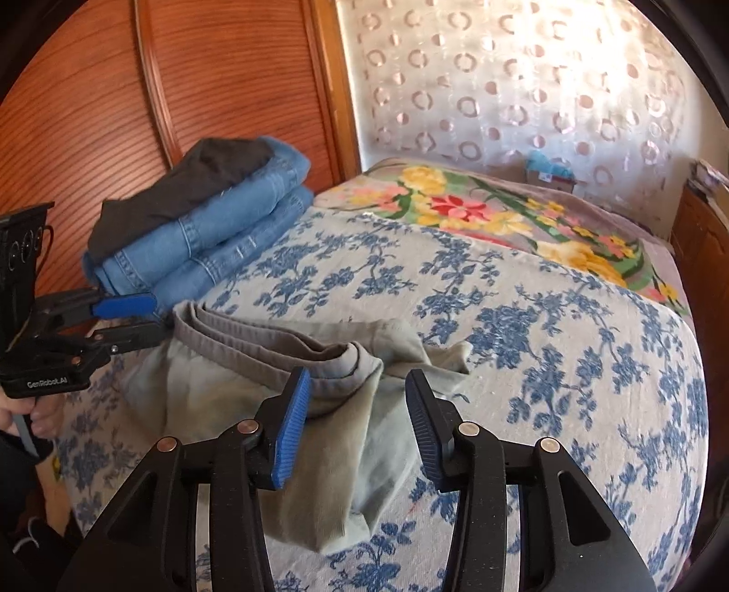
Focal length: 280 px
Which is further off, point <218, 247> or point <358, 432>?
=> point <218, 247>
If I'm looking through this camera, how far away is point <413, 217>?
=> 85.5 centimeters
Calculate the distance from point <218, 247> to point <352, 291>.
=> 14.9 centimeters
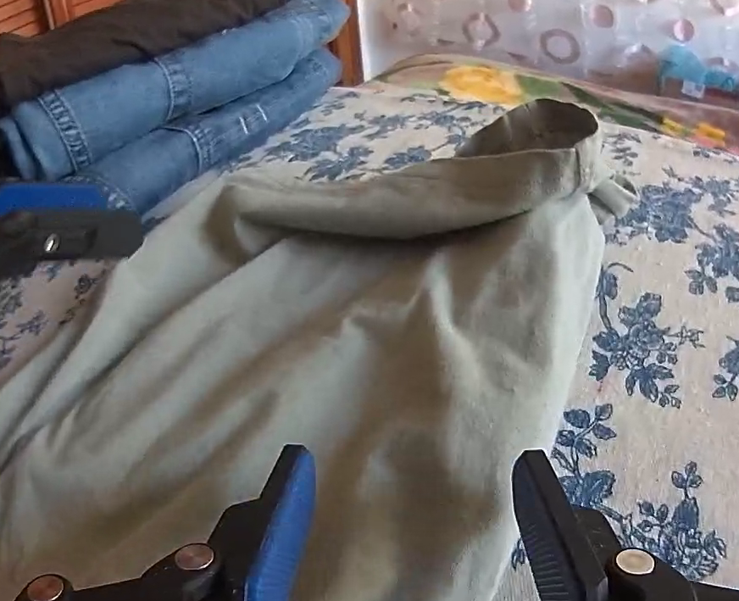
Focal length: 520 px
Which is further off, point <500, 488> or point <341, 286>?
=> point <341, 286>
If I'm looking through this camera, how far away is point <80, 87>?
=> 24.6 centimeters
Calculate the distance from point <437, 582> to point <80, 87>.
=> 29.4 centimeters
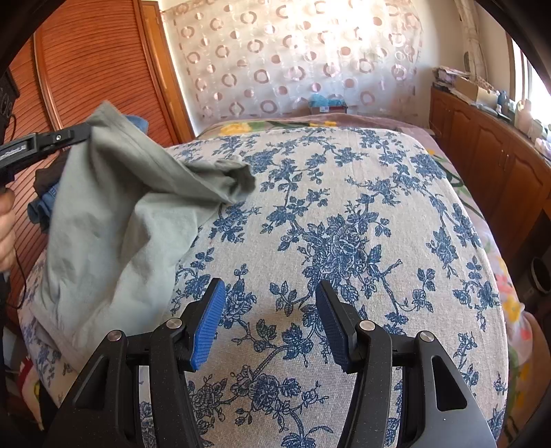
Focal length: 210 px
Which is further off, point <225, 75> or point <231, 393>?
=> point <225, 75>
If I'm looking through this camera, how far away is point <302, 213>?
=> 18.4 centimeters
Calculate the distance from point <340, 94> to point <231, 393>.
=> 205.5 centimeters
